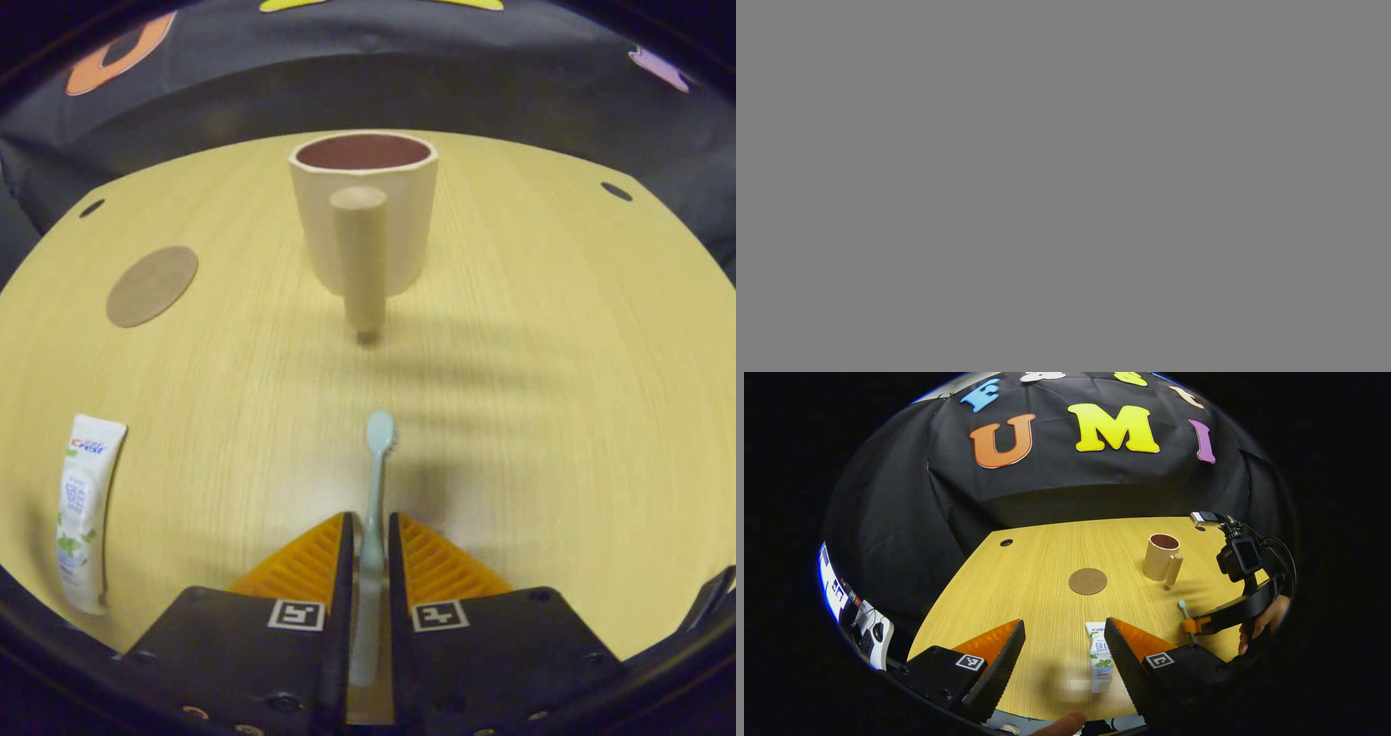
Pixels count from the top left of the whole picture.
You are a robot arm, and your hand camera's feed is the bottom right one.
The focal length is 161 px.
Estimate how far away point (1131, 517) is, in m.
0.603
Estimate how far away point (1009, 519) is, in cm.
60.9
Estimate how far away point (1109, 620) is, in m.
0.134
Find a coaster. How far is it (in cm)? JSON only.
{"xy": [1088, 581], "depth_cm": 32.7}
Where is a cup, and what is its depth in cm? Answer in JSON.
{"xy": [1162, 551], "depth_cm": 26.2}
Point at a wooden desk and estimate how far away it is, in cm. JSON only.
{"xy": [1037, 574], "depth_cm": 37.0}
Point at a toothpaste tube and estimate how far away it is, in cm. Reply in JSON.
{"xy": [1100, 662], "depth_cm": 18.1}
